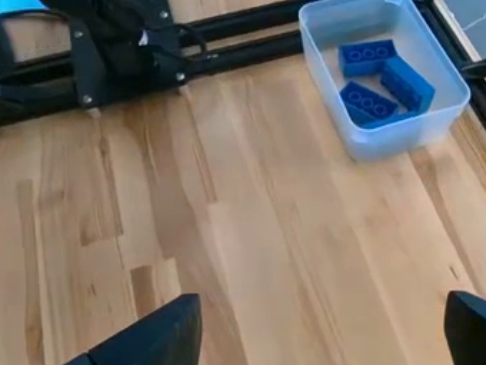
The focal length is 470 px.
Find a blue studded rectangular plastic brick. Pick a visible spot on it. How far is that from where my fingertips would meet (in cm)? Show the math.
Where the fingertips would meet: at (330, 310), depth: about 10.9 cm
Blue studded rectangular plastic brick: at (363, 56), depth: about 54.6 cm
Ahead = object depth - fingertip depth = 54.6 - 10.9 = 43.7 cm
Right of the fingertips: about 8.2 cm
Down from the fingertips: about -22.5 cm
Total distance = sqrt(ahead^2 + right^2 + down^2) = sqrt(43.7^2 + 8.2^2 + (-22.5)^2) = 49.8 cm
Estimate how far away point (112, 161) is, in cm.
51.5
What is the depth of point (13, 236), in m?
0.47
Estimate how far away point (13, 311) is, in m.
0.44
